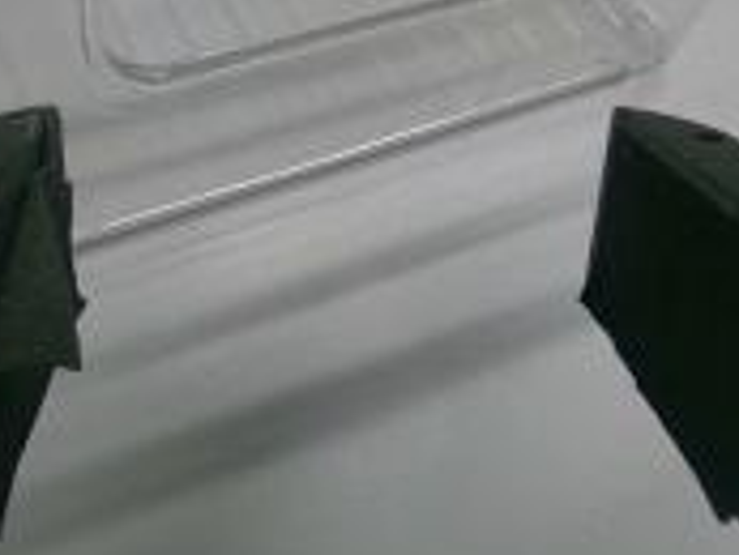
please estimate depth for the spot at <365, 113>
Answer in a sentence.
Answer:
The camera is separated from the spot at <365, 113> by 166 millimetres.
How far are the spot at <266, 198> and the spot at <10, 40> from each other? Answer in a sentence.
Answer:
Taking depth into account, the spot at <266, 198> and the spot at <10, 40> are 59 millimetres apart.
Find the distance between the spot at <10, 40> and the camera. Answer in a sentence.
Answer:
The spot at <10, 40> appears at a camera distance of 100 millimetres.
